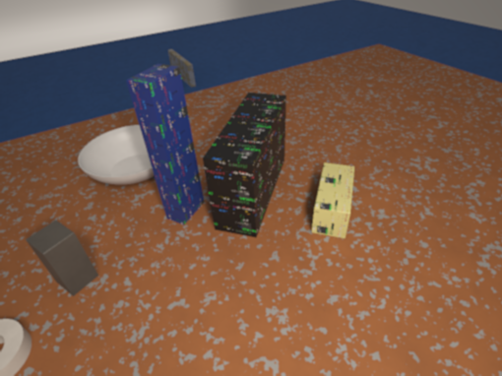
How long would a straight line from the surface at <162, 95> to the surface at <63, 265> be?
approximately 22.4 centimetres
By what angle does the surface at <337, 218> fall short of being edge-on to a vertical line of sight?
approximately 0 deg
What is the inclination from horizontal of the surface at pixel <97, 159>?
approximately 43 deg
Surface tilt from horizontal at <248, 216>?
approximately 90 deg
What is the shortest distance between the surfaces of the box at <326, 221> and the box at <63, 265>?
approximately 29.0 centimetres
